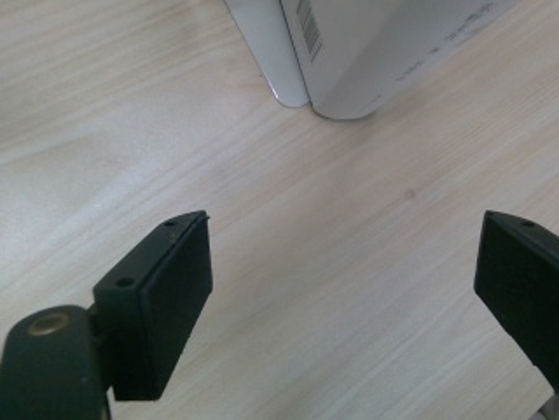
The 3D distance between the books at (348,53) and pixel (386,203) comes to 90 millimetres.
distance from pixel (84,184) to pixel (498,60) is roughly 238 millimetres
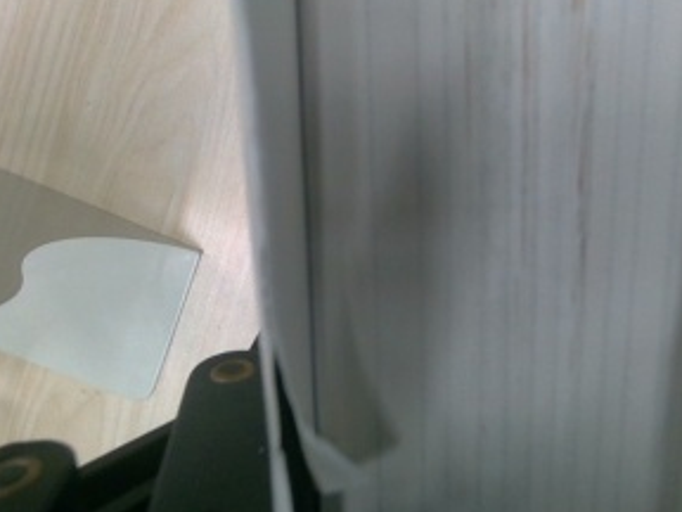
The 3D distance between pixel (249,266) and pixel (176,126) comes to 74 millimetres.
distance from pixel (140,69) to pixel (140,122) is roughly 24 millimetres
